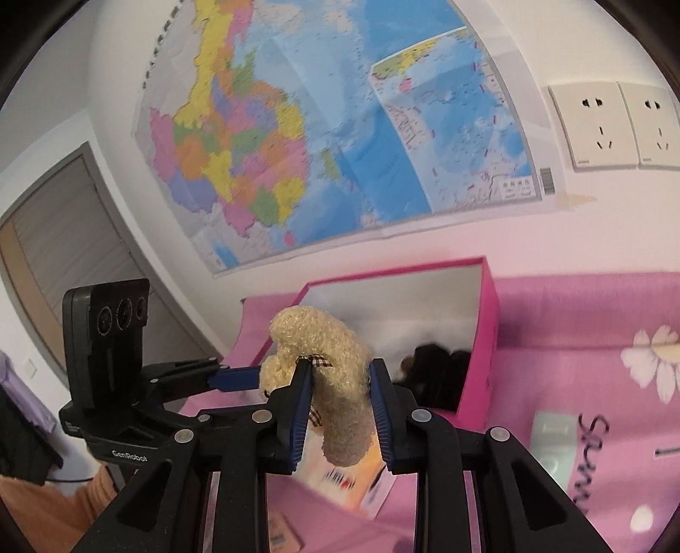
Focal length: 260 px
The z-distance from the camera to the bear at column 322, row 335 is 11.6 centimetres.
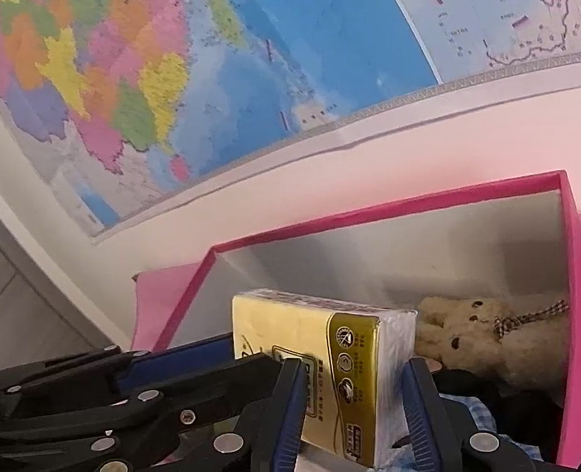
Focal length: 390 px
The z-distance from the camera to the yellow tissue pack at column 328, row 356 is 12.0 centimetres.
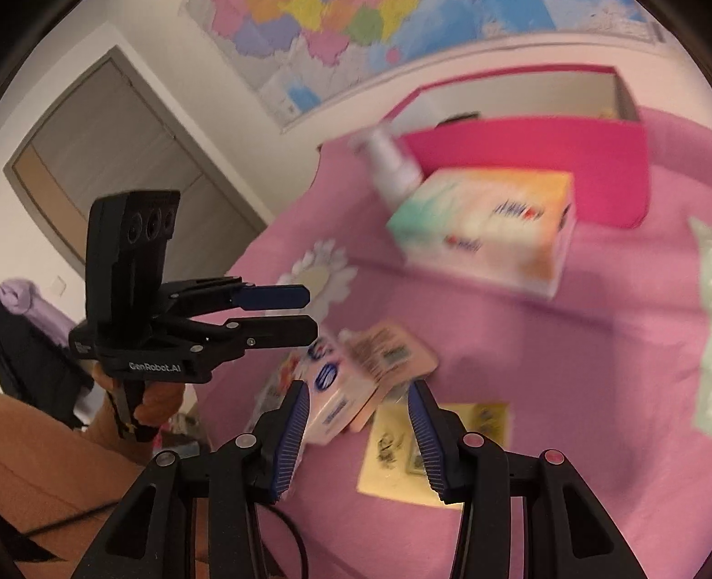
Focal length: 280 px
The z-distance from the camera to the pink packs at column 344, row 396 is 14.4 centimetres.
